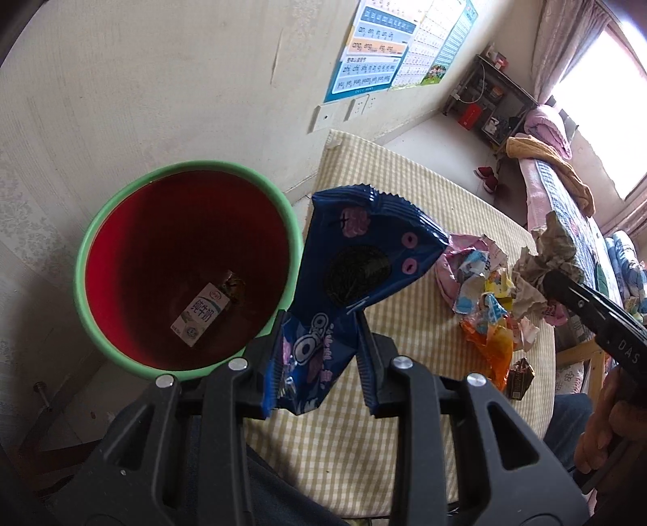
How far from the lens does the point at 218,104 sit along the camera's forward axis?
328 millimetres

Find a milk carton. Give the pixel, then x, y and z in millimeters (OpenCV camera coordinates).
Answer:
[200, 314], at (-201, 100, 371)

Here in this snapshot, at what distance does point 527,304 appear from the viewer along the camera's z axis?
12.0cm

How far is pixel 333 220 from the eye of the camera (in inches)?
3.84

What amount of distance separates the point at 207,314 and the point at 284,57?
1.539 ft

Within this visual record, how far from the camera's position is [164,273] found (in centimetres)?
34.8

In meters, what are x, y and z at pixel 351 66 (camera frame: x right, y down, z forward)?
(0.076, -0.479, 0.505)

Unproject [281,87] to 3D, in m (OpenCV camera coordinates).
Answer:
(-0.079, -0.325, 0.403)

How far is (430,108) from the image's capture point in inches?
59.39

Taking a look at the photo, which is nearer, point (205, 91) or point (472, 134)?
point (205, 91)

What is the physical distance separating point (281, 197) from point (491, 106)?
2579 mm

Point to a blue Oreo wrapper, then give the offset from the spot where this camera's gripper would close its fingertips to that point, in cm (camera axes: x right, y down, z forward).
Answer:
(356,259), offset (1.4, -3.2, -2.9)

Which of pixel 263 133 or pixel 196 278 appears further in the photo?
pixel 263 133

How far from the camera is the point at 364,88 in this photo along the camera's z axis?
2.101 ft

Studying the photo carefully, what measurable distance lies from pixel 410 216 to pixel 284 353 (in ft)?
0.254

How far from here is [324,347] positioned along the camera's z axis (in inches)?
4.08

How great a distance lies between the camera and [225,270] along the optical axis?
0.426m

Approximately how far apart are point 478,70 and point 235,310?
8.458ft

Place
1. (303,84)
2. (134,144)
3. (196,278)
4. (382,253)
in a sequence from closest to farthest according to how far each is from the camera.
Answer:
(382,253) < (134,144) < (196,278) < (303,84)

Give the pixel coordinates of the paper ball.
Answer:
[542, 259]
